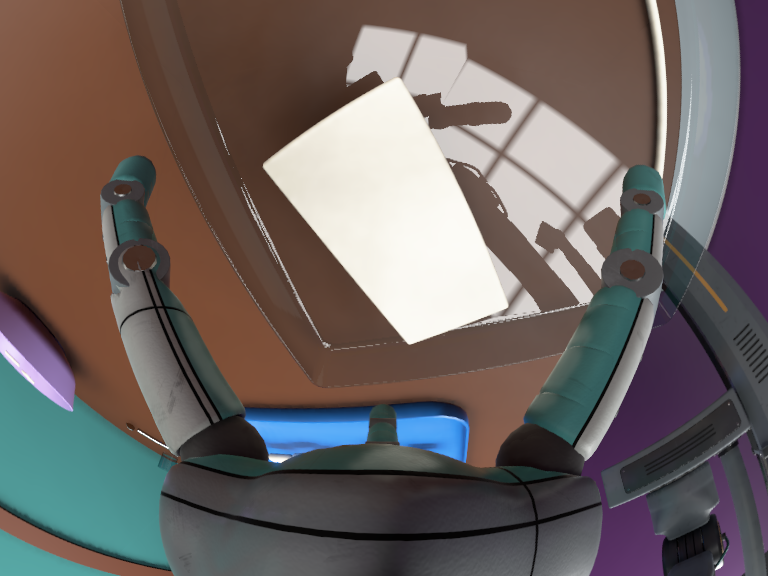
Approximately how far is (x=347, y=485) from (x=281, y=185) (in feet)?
0.410

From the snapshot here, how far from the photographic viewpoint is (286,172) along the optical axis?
4.66 inches

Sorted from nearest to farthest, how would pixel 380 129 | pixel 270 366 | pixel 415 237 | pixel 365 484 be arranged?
pixel 365 484, pixel 380 129, pixel 415 237, pixel 270 366

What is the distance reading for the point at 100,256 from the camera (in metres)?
0.205

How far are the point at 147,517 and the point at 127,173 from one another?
4.604 feet

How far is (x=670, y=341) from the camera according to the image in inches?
38.05

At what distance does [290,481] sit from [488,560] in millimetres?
23

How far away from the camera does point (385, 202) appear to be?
128 mm

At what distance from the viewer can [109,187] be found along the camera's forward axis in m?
0.062

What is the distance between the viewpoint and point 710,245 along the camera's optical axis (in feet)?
3.061

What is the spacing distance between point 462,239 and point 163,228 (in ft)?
0.725

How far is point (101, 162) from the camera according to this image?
145 millimetres

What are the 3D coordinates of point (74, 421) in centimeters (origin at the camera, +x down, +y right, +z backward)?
(45.0, -104.4, -53.3)

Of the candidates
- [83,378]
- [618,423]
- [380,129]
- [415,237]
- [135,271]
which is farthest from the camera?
[618,423]

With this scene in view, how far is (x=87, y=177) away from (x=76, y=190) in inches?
1.11

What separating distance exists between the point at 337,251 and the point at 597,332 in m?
0.120

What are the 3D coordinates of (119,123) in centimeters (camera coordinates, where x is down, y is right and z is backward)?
(-11.7, -18.9, -12.9)

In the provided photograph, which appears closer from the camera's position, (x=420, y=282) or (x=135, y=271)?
(x=135, y=271)

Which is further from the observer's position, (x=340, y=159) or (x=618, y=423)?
(x=618, y=423)

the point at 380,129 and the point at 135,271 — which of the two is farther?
the point at 380,129

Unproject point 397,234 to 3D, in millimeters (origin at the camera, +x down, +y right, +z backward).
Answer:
(-25, 6, -139)

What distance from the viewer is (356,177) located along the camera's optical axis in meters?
0.121

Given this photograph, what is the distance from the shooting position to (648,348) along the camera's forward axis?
3.281 ft
